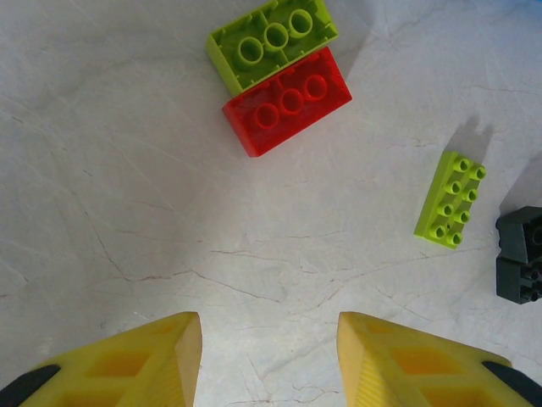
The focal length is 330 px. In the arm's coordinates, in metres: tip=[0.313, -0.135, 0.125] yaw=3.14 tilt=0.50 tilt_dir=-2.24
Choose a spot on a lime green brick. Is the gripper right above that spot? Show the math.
Lime green brick: at (445, 216)
Going straight down, the gripper lands at: (208, 253)
Gap right in the picture ≈ 0.161 m
Gap up in the picture ≈ 0.016 m
Picture right, in the arm's axes = (cos(yaw), sin(yaw)) = (cos(3.14), sin(3.14)) = (-1.000, 0.002)
Picture up, in the arm's axes = (-sin(yaw), cos(yaw)) = (-0.002, -1.000)
Move = gap right * picture right + gap up * picture up = 0.161 * (-1.000, 0.002) + 0.016 * (-0.002, -1.000) = (-0.161, -0.016) m
Goal = tip + move = (0.313, -0.135) + (-0.161, -0.016) = (0.152, -0.151) m
Distance to move = sqrt((-0.161)^2 + (-0.016)^2) = 0.162 m
Lined up (within 0.02 m)? 0.162 >= 0.02, so no
